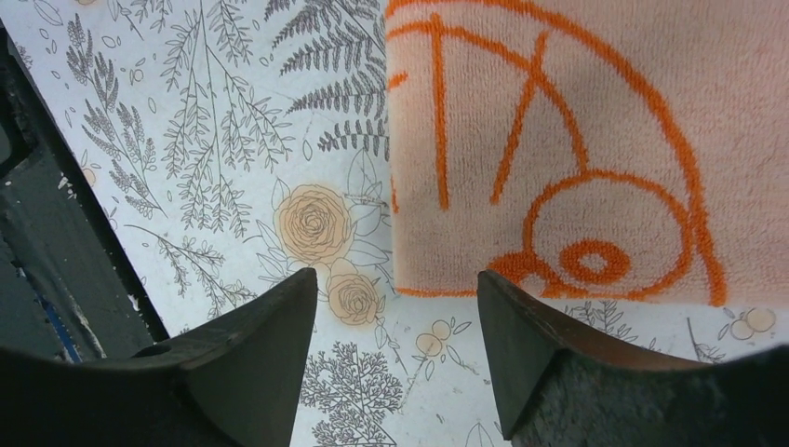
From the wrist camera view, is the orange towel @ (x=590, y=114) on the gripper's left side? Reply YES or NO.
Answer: NO.
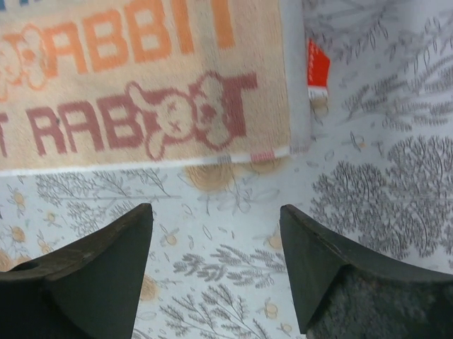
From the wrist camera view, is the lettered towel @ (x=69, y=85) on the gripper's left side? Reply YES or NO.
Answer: YES.
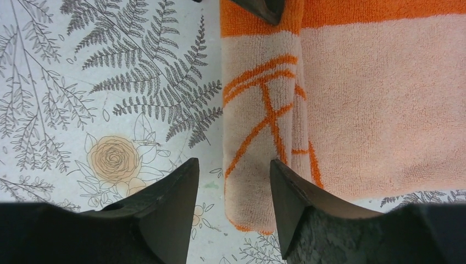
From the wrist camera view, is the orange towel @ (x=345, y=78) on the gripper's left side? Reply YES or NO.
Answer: NO.
